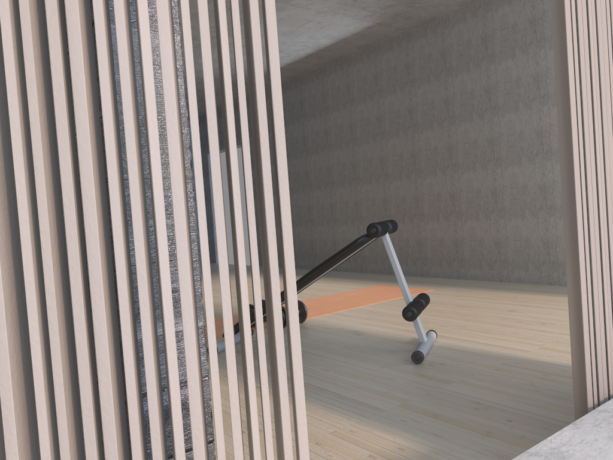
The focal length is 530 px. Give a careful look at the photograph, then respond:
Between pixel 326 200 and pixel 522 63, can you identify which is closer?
pixel 522 63

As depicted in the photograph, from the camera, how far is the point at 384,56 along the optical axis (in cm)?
624

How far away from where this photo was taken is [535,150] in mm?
4854

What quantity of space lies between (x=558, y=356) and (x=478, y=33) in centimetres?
363

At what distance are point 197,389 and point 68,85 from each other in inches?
17.2

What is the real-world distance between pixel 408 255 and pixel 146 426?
205 inches

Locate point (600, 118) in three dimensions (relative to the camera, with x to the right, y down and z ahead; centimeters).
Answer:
(82, -31, 149)

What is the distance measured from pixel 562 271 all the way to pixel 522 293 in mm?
515

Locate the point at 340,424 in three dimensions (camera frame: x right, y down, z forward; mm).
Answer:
(131, 755, 2063)

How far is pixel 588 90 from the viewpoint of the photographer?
1454mm

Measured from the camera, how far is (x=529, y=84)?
4.85m

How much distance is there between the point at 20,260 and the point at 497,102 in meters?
5.14

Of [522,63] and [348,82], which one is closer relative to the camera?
[522,63]

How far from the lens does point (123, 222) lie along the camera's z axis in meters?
0.69

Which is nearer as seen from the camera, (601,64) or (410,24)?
(601,64)

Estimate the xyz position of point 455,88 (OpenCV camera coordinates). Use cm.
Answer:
(154, -146, 549)

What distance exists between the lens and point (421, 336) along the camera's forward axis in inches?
116

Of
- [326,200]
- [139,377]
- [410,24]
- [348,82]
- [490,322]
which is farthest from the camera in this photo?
[326,200]

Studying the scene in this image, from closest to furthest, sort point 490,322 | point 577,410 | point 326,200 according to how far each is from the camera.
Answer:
point 577,410, point 490,322, point 326,200

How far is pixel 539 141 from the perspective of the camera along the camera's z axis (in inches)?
190

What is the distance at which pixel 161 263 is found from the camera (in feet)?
2.33

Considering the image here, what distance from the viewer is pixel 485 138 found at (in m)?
5.25

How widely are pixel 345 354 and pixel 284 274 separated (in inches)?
90.6
